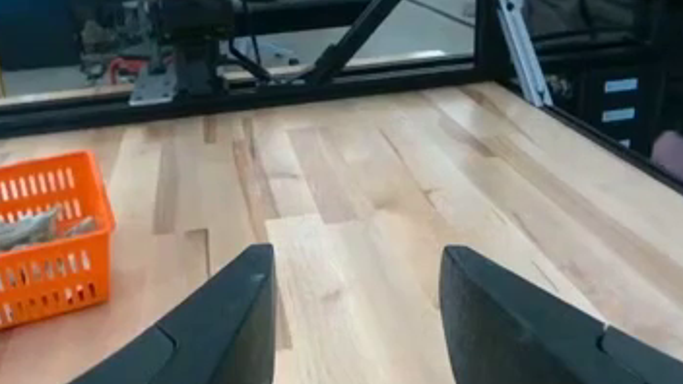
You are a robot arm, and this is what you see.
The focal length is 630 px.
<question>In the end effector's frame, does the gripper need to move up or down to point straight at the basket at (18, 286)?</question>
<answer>Down.</answer>
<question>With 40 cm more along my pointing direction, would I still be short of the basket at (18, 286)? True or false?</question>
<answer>False.</answer>
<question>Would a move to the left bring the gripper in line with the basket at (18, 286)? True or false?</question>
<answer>True.</answer>
